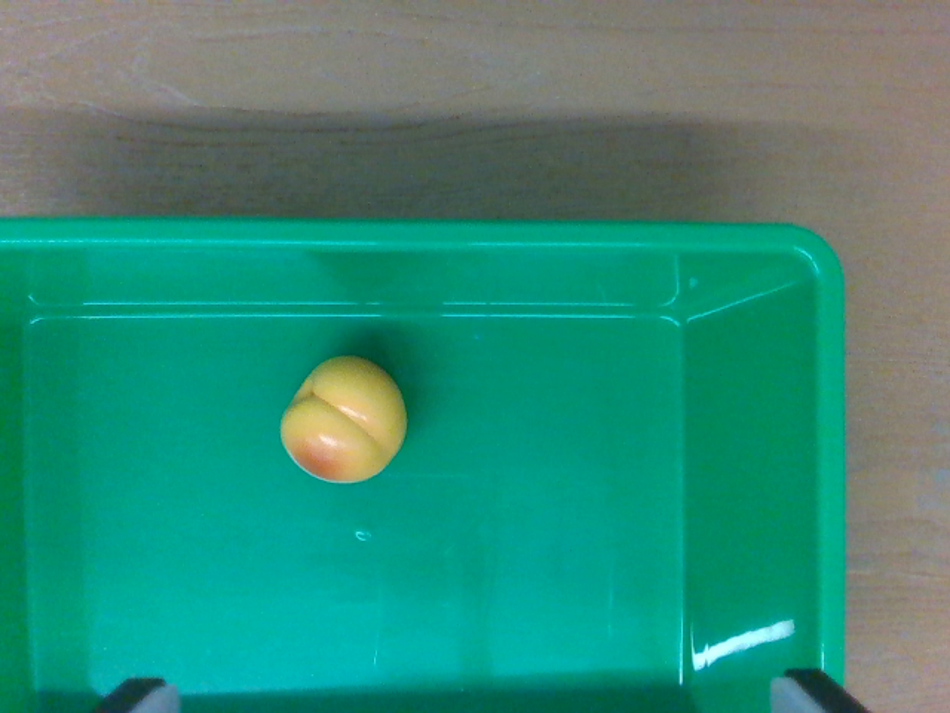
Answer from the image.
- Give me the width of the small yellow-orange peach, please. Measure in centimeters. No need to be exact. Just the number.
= 6
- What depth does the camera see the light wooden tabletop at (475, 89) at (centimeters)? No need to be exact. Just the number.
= 48
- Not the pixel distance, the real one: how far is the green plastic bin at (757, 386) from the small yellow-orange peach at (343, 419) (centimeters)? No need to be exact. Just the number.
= 19
